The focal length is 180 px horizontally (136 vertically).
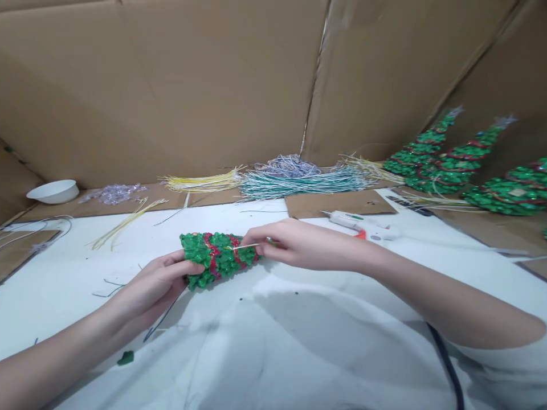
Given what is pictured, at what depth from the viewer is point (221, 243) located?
0.241 meters

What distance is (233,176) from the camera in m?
0.524

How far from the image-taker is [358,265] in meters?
0.168

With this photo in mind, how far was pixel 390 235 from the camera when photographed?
1.153 ft

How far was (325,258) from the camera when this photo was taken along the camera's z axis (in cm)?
17.0

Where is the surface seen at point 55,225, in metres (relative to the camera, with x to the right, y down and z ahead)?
(-0.518, 0.065, 0.328)

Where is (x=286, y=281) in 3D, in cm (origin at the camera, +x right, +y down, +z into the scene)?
(1.7, 15.4, 27.7)

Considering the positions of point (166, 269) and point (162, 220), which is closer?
point (166, 269)

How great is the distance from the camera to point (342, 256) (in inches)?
6.61

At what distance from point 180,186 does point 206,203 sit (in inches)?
5.33

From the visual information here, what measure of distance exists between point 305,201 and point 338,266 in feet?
0.917

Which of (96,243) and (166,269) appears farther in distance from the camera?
(96,243)

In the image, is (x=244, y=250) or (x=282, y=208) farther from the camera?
(x=282, y=208)

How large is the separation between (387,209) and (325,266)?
318 mm

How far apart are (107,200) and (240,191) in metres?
0.373

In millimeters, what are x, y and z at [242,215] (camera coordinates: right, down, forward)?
(-73, 33, 406)

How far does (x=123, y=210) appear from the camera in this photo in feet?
1.269

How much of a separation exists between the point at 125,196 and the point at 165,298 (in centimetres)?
42.5

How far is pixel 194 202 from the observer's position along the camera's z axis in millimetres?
435

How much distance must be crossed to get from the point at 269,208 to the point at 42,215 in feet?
1.960

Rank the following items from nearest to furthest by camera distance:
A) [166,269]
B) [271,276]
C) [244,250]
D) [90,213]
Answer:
[166,269], [244,250], [271,276], [90,213]

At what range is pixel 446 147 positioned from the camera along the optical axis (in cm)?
52.4

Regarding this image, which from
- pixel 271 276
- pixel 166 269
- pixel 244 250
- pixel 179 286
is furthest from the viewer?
pixel 271 276
